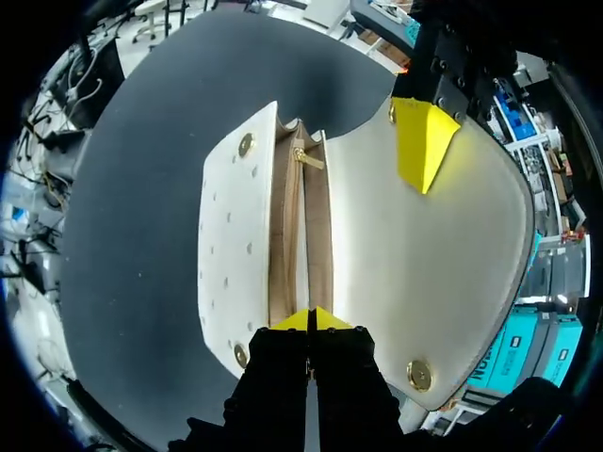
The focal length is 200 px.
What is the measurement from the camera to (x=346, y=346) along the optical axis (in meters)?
0.072

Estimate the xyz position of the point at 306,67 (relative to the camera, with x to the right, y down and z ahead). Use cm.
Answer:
(-1.1, -32.4, 28.8)

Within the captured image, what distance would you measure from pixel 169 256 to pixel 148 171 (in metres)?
0.108

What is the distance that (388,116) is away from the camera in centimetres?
10.0

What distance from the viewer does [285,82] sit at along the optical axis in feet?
0.870

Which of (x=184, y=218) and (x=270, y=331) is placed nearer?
(x=270, y=331)

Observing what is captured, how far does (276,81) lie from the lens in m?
0.258

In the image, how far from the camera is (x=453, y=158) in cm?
6.3

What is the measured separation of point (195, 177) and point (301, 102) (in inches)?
8.07

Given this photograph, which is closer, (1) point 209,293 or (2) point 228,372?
(1) point 209,293

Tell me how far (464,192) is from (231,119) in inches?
10.79

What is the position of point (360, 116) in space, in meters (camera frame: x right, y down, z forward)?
(0.092, -0.227, 0.328)

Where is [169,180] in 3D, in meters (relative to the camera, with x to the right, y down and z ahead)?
(-0.169, -0.064, 0.186)

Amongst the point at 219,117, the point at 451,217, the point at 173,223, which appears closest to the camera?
the point at 451,217

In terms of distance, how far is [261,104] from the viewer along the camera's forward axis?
24.4 centimetres

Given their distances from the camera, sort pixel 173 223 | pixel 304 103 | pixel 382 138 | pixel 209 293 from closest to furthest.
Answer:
pixel 382 138
pixel 209 293
pixel 173 223
pixel 304 103

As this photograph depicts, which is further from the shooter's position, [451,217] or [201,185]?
[201,185]

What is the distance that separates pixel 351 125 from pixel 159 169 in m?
0.310

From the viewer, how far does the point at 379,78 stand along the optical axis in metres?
0.387

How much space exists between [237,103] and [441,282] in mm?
309

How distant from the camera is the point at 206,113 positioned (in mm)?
208

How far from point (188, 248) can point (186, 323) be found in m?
0.089

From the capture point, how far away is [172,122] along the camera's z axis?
0.611 feet
